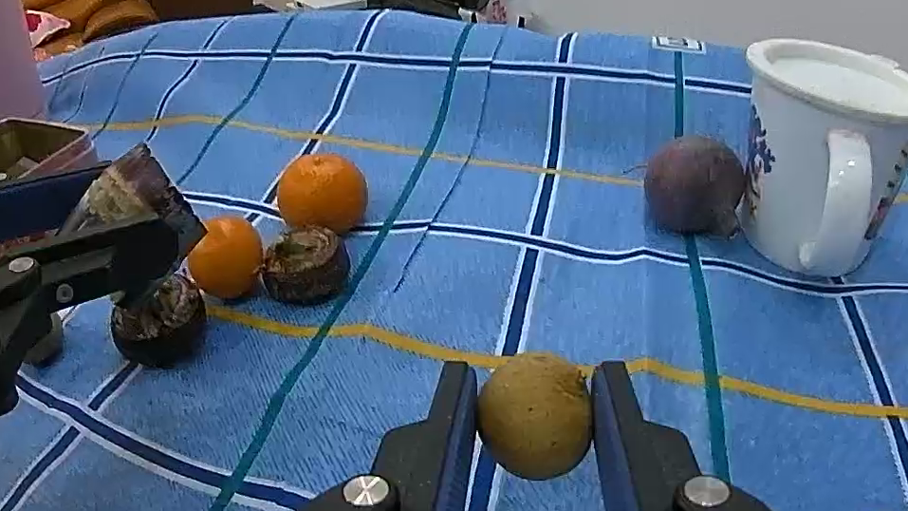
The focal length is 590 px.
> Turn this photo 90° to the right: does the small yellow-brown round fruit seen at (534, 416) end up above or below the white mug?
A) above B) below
A)
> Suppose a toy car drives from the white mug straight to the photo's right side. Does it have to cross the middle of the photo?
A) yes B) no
B)
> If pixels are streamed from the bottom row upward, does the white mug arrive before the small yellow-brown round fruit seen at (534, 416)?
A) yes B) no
B)
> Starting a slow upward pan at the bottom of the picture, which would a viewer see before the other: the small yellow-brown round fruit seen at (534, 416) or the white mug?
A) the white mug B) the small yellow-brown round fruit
B)
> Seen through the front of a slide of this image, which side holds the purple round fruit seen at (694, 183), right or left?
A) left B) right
B)
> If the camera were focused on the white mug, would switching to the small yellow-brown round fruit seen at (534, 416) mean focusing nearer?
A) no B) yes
B)
